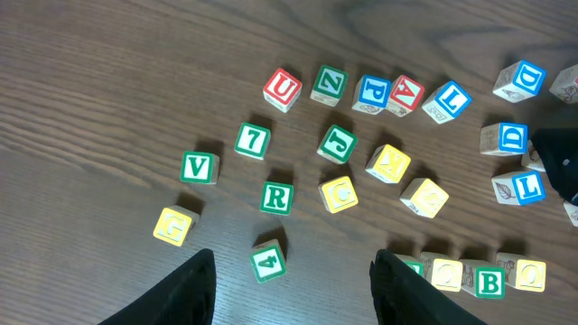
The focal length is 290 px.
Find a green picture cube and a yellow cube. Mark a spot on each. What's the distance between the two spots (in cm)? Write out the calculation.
Green picture cube: pixel (275, 198), depth ≈ 29.0 cm
Yellow cube: pixel (336, 190), depth ≈ 29.1 cm
Gap in the image plane ≈ 6.0 cm
Depth gap = 29.1 - 29.0 = 0.1 cm
Total distance = sqrt(gap in the image plane^2 + depth gap^2) = sqrt(6.0^2 + 0.1^2) = 6.0 cm
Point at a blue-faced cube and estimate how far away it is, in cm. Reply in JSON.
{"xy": [520, 78], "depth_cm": 30.8}
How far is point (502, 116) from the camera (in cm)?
33.5
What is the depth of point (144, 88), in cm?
32.4
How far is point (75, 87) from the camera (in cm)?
32.1
